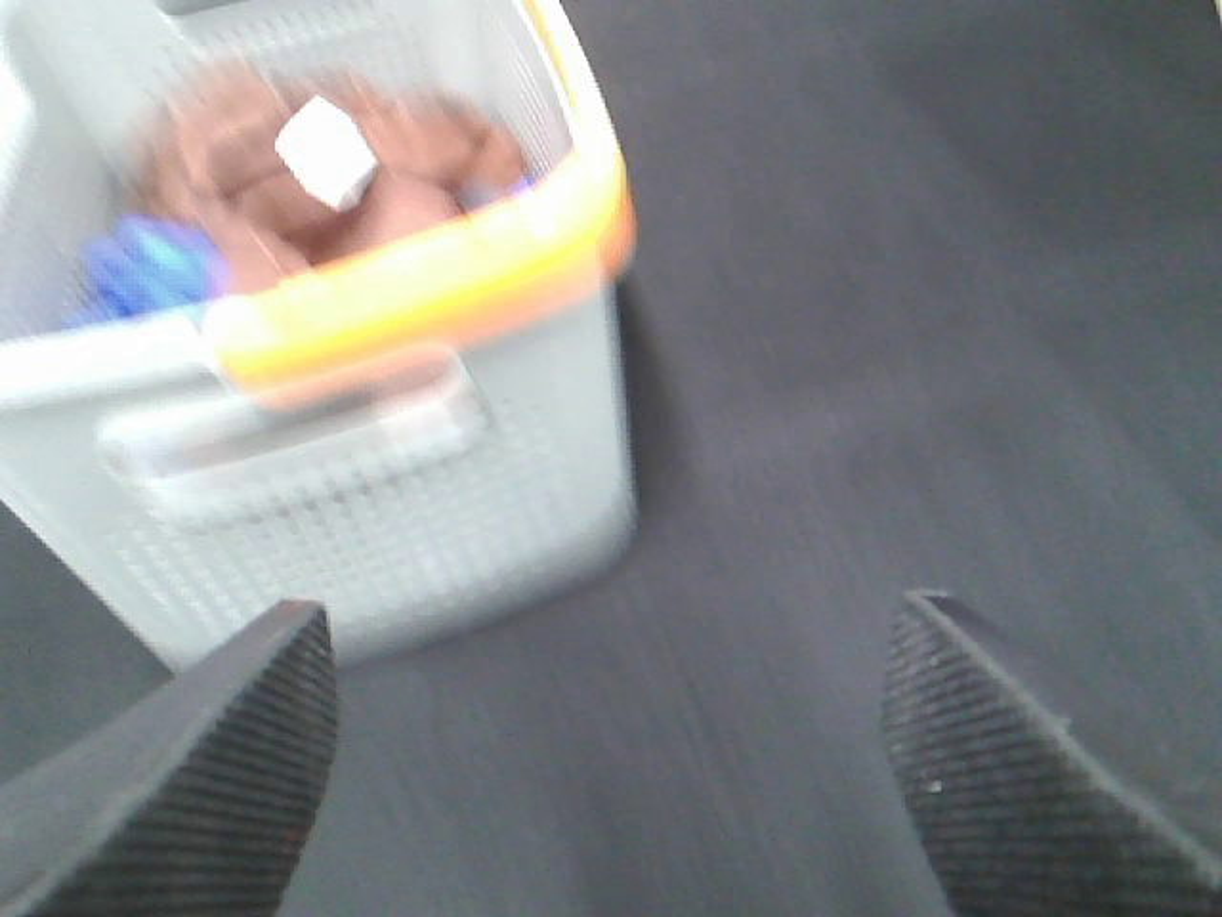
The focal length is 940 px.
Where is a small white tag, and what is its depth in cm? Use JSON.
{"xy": [325, 151], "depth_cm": 45.5}
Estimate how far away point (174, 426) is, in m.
0.312
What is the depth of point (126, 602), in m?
0.377
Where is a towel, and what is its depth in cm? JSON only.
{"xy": [249, 174], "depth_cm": 47.2}
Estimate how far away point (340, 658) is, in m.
0.423
